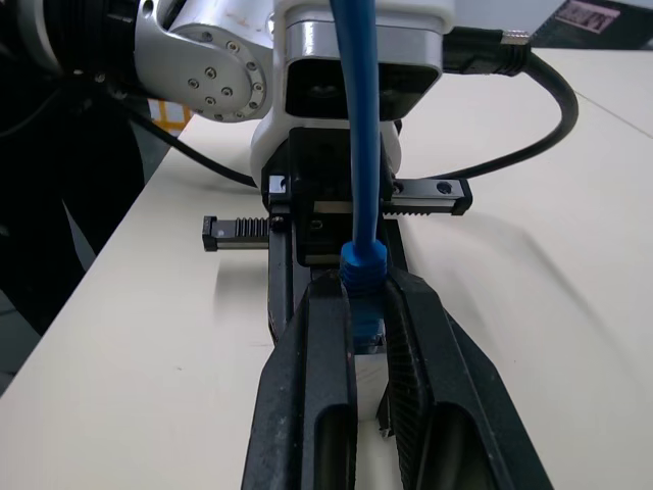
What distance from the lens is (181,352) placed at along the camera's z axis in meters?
0.156

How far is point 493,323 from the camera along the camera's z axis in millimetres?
176

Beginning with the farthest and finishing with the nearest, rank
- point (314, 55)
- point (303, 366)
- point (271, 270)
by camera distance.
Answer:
point (271, 270) > point (314, 55) > point (303, 366)

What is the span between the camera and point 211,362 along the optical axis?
153 millimetres

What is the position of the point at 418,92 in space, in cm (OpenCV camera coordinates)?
(2.6, -4.1, 10.6)

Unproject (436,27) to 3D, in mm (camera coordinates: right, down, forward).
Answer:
(27, -53, 96)

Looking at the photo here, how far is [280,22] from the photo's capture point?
0.097 m

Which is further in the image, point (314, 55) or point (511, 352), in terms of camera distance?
point (511, 352)

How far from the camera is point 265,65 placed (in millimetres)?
181

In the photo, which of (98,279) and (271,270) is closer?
(271,270)

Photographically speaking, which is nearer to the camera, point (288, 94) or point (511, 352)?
point (288, 94)

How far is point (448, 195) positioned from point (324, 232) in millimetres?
50

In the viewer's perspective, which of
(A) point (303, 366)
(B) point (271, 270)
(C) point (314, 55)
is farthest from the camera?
(B) point (271, 270)

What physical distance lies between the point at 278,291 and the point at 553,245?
164mm

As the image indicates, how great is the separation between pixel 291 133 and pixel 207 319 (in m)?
0.084

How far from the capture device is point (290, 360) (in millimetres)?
68

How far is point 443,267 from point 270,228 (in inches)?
3.91

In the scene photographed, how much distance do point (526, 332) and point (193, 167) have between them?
21.1cm

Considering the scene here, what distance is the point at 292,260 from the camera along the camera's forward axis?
13.9 centimetres

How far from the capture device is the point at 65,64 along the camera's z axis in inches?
7.68

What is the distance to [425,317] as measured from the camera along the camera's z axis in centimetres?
7.2

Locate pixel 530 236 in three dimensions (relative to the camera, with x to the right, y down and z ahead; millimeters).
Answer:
(114, -5, 219)

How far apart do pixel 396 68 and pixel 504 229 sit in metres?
0.156
